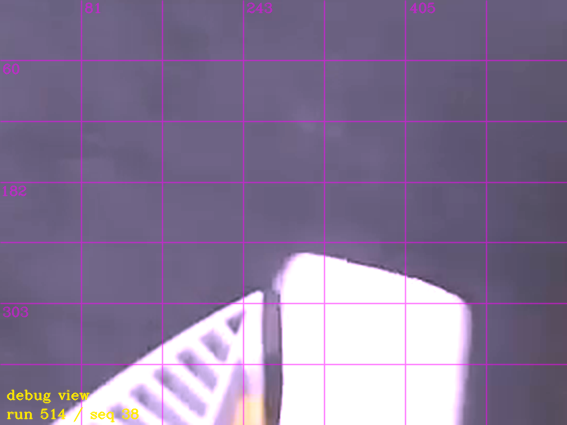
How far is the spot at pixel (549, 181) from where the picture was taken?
Somewhere near 21.2 cm.
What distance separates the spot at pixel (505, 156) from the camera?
21.2 cm, roughly.
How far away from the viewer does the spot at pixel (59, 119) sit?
19.4 cm or so.
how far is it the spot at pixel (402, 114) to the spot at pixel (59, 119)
It's about 7.4 cm.
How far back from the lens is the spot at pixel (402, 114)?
That's 21.0 cm.
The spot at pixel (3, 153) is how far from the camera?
Close to 19.1 cm.
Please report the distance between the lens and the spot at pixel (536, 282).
Looks like 20.5 cm.
